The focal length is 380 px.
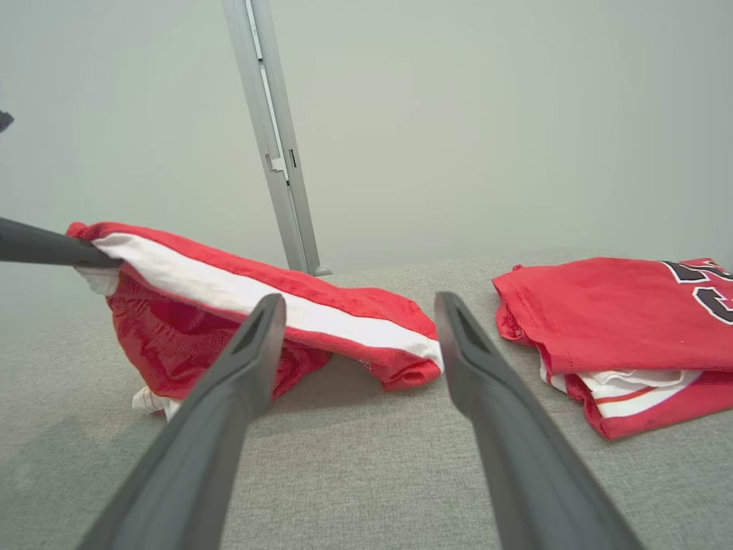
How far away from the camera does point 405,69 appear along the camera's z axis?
68.9 cm

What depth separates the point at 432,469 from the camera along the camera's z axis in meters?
0.24

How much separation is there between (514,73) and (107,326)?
2.538 feet

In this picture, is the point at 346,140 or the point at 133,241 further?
the point at 346,140

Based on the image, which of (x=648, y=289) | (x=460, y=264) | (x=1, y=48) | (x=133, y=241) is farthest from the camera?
(x=1, y=48)

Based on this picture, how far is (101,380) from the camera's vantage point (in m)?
0.35

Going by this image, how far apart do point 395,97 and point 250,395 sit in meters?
0.73

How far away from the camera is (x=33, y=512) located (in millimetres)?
233

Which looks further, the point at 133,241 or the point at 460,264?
the point at 460,264

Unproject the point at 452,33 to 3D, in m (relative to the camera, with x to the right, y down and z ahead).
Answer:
(0.151, -0.427, 0.665)

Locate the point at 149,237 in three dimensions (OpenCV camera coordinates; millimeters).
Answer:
(-138, -24, 231)

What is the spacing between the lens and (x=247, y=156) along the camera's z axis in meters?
0.74

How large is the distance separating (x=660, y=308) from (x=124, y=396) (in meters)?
0.46

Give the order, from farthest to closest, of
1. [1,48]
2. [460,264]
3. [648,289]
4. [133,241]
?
[1,48], [460,264], [648,289], [133,241]

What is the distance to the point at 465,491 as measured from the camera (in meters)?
0.23

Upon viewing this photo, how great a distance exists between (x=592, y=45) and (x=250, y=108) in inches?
24.84

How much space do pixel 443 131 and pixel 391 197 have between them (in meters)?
0.16

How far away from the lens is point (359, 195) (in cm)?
78.9

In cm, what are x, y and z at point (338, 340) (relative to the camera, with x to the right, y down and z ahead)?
(-1.9, 4.4, 25.6)

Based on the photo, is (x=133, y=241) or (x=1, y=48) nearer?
(x=133, y=241)

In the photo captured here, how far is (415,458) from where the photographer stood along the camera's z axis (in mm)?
245

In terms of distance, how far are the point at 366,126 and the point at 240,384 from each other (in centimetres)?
72.4

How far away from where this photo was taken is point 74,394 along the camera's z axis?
0.33 meters
